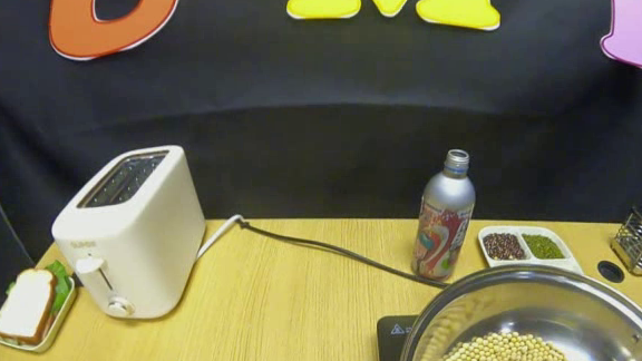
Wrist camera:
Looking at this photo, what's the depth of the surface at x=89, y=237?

297 millimetres from the camera.

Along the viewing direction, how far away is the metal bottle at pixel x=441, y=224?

Roughly 381 millimetres.

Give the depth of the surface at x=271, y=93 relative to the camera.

539 millimetres or so.

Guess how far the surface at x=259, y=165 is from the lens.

It's 588 millimetres away.

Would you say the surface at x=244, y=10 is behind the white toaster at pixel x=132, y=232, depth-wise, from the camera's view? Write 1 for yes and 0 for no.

1

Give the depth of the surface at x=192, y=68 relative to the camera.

Around 516 millimetres.

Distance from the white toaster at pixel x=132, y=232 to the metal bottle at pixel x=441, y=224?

Approximately 331 millimetres.

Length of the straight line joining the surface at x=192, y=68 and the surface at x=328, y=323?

Around 464 millimetres.

